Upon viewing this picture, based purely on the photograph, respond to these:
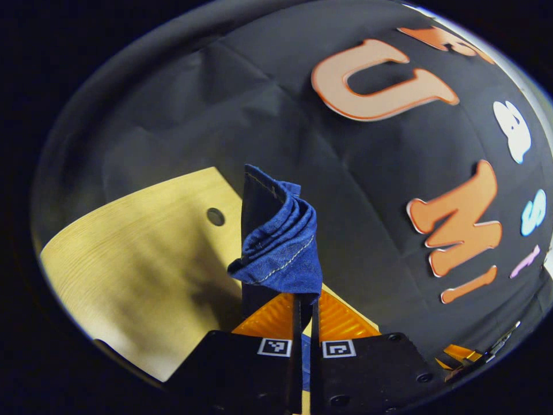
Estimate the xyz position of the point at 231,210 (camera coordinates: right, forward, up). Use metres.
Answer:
(-0.142, 0.564, -0.008)

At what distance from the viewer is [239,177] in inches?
22.96

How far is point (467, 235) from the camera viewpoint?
34.0 centimetres

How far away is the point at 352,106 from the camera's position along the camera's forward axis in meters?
0.350

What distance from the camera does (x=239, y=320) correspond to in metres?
0.314

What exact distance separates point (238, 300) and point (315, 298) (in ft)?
1.063

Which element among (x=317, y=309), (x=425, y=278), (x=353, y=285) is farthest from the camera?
(x=353, y=285)

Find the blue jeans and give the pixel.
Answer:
(280, 240)

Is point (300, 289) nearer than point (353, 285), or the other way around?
point (300, 289)

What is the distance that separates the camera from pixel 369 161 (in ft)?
1.315

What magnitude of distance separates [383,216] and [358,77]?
435 mm

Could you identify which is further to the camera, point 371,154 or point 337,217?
point 337,217

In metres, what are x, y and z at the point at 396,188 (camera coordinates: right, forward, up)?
(0.308, 0.403, 0.059)

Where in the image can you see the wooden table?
[135, 248]

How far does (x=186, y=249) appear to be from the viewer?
0.351m

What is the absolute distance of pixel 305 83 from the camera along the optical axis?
372 mm

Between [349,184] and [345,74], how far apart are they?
0.335m

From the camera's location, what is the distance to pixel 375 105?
32.3cm

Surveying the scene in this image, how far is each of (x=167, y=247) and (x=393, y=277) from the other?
68.9 cm
